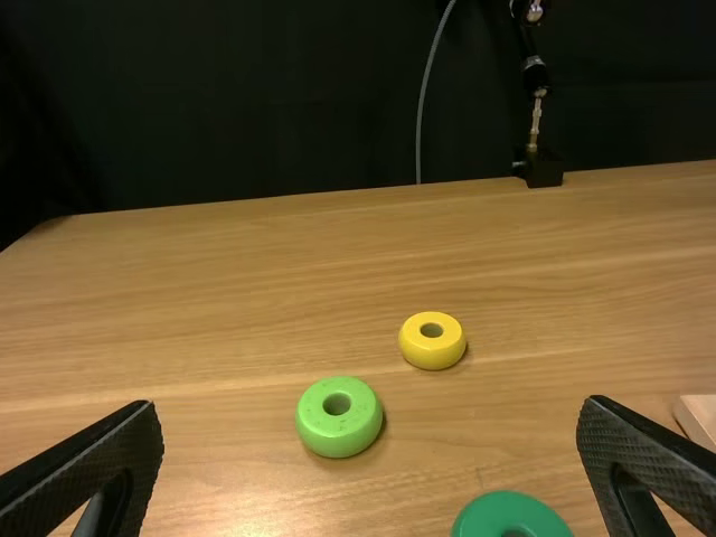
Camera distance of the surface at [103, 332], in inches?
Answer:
Its depth is about 14.5 in.
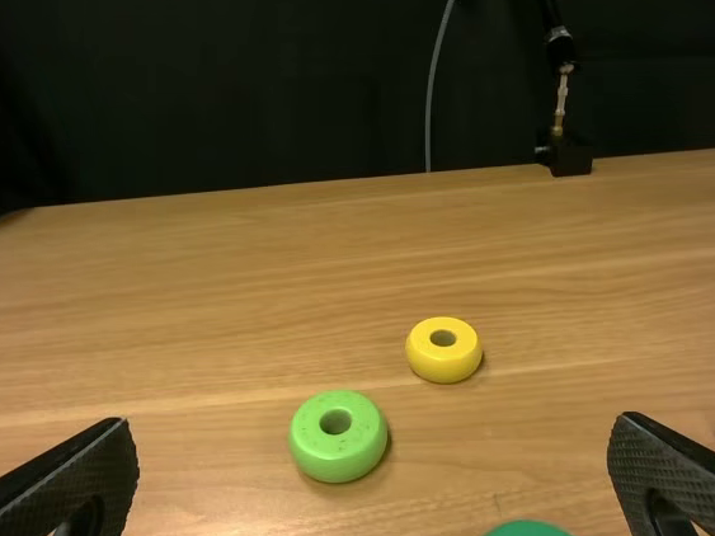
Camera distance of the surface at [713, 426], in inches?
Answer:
Its depth is about 10.5 in.
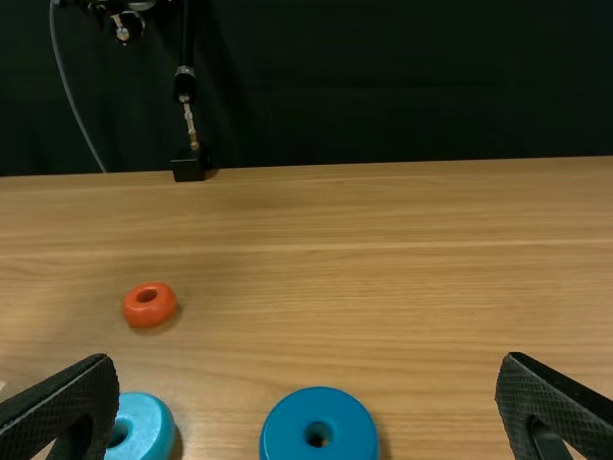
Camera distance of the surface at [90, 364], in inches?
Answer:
Its depth is about 3.4 in.
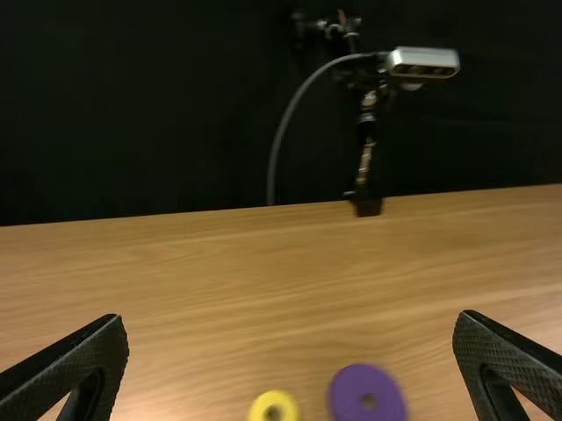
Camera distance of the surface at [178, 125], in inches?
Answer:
Its depth is about 22.8 in.
